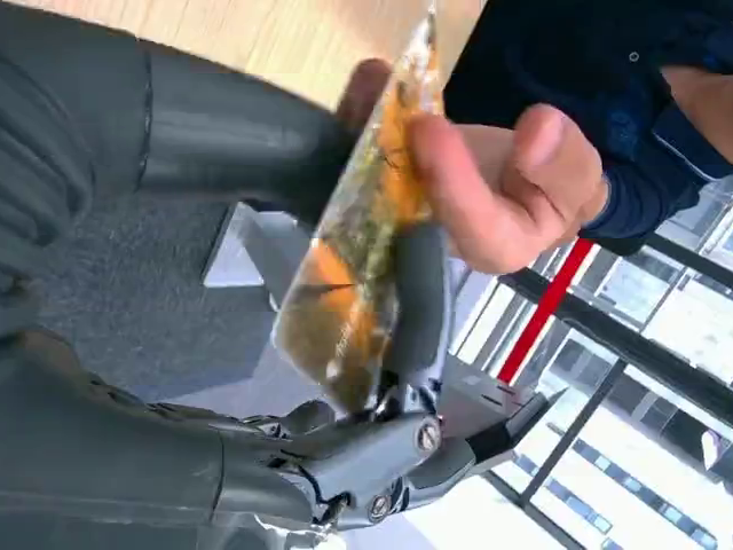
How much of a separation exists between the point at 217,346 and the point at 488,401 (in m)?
1.13

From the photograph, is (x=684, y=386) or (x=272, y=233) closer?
(x=272, y=233)

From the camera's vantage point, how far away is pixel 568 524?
3.54m

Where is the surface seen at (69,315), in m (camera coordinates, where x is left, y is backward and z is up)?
(0.790, -1.337, -0.109)

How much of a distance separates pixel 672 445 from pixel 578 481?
2.276 feet

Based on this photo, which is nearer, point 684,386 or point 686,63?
point 686,63

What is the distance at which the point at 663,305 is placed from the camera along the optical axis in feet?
10.58

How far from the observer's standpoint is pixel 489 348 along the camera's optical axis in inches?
155.65

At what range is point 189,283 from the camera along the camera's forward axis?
5.235 ft

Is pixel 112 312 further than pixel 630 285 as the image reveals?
No

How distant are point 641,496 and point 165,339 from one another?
3303 mm

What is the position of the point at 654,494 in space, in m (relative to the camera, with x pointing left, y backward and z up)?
(-1.955, -3.254, -1.490)

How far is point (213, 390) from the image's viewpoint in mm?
2061

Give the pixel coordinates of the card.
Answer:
(355, 241)

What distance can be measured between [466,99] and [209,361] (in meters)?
1.54

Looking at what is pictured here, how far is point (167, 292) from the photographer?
155.5cm

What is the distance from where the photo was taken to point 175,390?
1876 mm

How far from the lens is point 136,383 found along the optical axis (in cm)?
169.5
